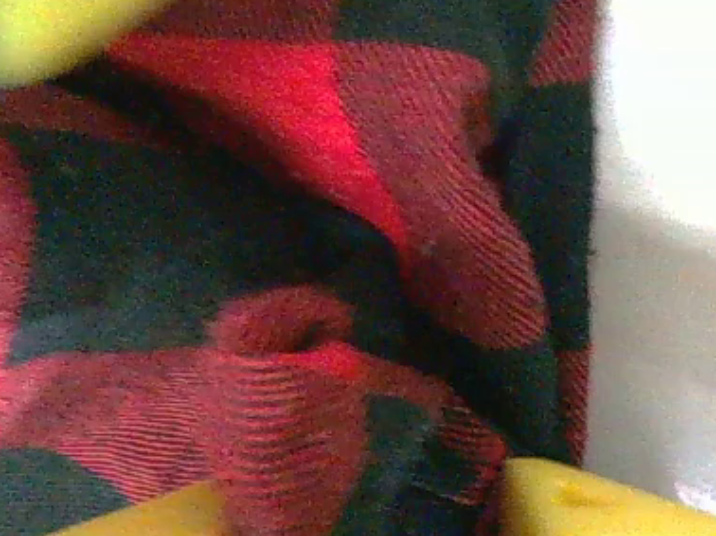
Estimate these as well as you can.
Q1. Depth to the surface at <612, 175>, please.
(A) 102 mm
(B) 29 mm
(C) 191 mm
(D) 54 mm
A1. A

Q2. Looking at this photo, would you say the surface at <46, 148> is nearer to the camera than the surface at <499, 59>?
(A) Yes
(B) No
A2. B

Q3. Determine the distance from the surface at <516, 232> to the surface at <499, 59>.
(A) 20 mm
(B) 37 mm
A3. A

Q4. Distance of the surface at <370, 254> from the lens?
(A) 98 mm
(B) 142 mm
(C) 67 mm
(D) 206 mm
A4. A

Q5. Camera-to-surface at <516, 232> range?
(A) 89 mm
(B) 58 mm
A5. A

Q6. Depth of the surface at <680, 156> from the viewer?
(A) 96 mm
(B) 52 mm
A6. A

